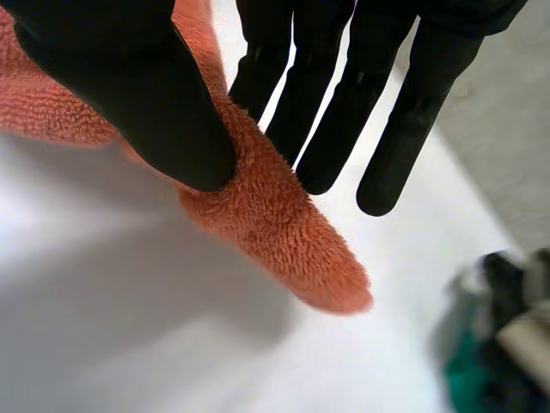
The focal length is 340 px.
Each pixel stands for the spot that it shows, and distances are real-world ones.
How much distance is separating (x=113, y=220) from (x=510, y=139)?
0.62 meters

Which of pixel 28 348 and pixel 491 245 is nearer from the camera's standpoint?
pixel 28 348

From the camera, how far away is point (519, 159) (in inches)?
21.90

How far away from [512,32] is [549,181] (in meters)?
0.24

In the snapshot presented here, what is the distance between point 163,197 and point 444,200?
0.41 metres

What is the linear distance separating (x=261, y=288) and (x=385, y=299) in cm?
12.8

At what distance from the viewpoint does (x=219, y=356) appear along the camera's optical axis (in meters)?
0.19

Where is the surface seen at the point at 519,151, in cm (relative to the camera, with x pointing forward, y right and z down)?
(55.3, 40.9, -8.5)

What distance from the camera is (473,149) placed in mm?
596

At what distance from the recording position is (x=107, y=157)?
204mm

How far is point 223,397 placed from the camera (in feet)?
0.58

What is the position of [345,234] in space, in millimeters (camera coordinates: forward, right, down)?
(303, 65, 27)

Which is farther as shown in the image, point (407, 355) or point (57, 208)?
point (407, 355)

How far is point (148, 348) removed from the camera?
0.17 metres

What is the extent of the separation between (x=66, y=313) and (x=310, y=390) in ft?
0.48

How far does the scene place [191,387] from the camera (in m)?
0.17

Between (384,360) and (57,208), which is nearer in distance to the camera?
(57,208)

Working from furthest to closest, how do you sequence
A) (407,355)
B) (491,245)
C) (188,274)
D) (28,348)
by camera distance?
(491,245) > (407,355) > (188,274) > (28,348)

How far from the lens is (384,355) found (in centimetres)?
26.2

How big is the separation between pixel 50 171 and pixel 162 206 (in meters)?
0.06

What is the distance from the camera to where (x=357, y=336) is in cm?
25.3

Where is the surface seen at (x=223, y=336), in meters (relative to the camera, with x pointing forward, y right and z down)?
(0.193, -0.027, 0.076)

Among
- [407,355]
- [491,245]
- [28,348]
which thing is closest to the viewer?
[28,348]
